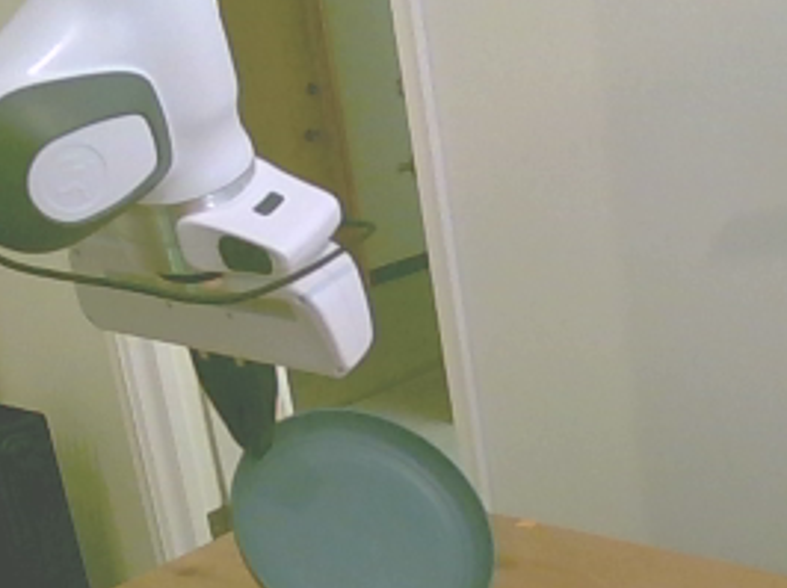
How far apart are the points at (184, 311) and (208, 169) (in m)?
0.12
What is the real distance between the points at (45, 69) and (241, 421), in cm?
29.3
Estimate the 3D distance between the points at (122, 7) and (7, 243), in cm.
12.9
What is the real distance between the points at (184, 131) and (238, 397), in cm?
20.7
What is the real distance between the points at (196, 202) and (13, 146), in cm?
11.9
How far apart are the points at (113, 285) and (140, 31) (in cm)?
20.3
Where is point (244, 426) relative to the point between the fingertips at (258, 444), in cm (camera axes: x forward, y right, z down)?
-1.8, -0.6, -1.3
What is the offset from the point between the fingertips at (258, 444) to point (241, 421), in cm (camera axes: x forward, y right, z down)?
-2.3, -0.7, -1.8
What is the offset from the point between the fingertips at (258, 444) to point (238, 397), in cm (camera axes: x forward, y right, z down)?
-4.1, -0.5, -3.4
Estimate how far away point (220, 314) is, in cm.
71.2
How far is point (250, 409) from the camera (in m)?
0.77
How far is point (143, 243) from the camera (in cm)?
66.0
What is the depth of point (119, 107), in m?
0.57
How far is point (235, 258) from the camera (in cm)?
65.4
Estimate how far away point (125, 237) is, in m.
0.67
